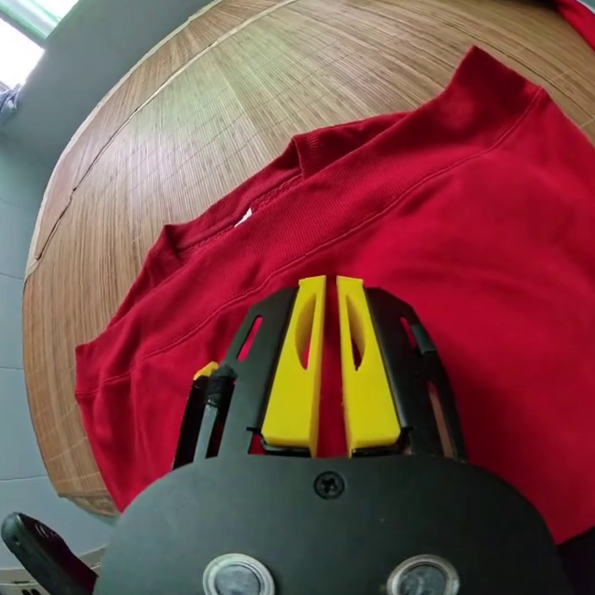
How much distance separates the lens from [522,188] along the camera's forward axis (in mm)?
120

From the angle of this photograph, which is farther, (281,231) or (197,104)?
(197,104)

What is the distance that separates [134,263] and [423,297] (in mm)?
364

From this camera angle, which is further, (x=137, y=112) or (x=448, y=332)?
(x=137, y=112)

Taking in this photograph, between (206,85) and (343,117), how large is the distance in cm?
33.5

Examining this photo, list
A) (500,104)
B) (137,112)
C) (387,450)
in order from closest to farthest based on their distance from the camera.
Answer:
(387,450) < (500,104) < (137,112)

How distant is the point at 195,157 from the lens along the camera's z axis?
1.046 feet

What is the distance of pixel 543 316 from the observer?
10.6 centimetres

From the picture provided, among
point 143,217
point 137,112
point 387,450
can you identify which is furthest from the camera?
point 137,112

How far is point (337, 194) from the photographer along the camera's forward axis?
7.63 inches

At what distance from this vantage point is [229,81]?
0.339 m

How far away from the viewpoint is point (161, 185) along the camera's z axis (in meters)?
0.341

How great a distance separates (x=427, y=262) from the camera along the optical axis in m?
0.149

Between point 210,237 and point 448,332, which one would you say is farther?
point 210,237

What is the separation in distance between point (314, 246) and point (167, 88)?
0.630 meters

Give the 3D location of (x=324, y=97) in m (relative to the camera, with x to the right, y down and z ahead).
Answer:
(0.024, -0.235, 0.246)

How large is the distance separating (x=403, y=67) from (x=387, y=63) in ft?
0.078

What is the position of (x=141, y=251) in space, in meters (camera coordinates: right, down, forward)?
(-0.222, -0.062, 0.326)

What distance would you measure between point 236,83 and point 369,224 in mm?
366

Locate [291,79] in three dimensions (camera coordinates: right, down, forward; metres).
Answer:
(-0.020, -0.299, 0.278)

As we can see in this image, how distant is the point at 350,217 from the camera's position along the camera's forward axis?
184mm

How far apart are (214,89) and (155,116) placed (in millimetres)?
179

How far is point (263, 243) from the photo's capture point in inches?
8.44
